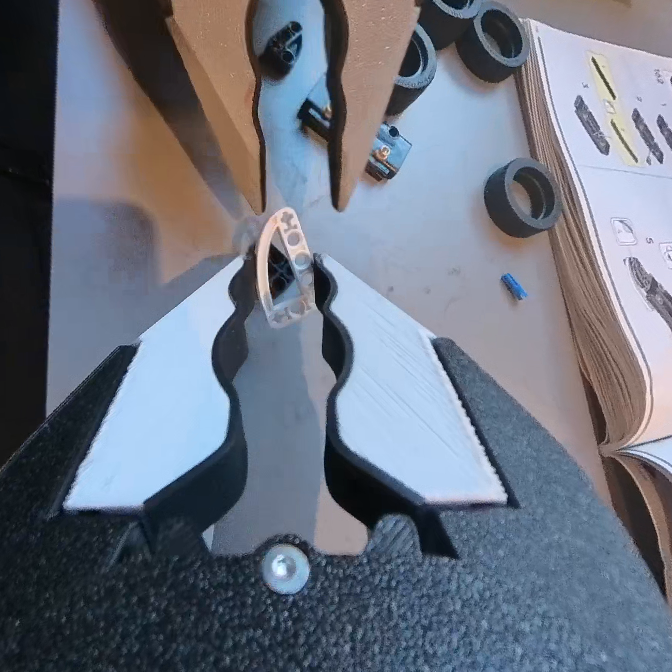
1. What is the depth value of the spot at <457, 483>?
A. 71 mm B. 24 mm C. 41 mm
A
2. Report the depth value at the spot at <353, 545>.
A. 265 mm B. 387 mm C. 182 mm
C
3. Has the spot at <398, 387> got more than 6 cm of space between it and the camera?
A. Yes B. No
A
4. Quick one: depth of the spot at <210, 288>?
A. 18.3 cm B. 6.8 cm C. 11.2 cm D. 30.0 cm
C
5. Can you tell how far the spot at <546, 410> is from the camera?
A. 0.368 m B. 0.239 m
B
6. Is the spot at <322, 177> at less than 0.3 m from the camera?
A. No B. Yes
B
